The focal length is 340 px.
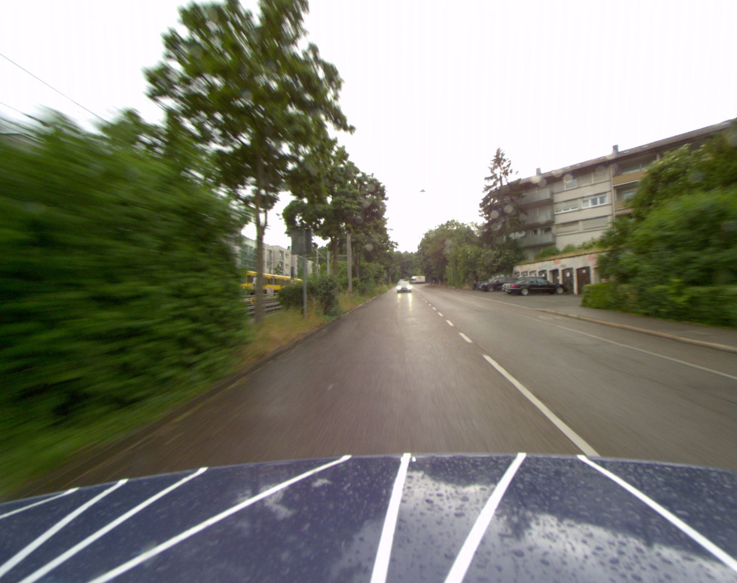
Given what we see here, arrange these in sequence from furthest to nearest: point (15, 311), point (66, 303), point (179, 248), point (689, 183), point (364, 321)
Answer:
1. point (689, 183)
2. point (364, 321)
3. point (179, 248)
4. point (66, 303)
5. point (15, 311)

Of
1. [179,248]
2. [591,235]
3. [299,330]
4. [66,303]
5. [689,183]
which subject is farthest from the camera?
[591,235]

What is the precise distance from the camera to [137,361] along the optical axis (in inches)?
163

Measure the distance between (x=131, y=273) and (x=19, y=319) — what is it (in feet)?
3.22

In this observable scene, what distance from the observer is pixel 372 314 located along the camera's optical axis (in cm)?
1685

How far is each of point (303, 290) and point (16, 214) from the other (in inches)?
355

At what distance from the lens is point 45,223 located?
3.46 metres

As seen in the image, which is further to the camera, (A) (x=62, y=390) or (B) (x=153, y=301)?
(B) (x=153, y=301)

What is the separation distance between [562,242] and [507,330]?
37.3m

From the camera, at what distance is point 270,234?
31.5 ft

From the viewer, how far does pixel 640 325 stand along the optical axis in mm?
9724

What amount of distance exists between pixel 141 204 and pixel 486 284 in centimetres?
3583

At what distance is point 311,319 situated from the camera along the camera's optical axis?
441 inches

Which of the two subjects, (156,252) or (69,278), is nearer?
(69,278)

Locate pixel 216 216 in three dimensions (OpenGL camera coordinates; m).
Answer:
(-2.15, 1.10, -5.24)

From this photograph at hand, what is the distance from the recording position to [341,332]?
11270 millimetres

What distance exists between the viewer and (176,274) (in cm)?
471

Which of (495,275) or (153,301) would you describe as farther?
(495,275)

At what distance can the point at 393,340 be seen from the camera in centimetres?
953

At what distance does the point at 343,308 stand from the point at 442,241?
5863cm

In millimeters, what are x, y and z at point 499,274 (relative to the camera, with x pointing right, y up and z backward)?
(16817, 2169, -41083)

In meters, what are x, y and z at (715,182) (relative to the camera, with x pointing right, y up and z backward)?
(19.15, 6.01, -16.36)

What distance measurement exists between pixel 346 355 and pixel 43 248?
17.9ft
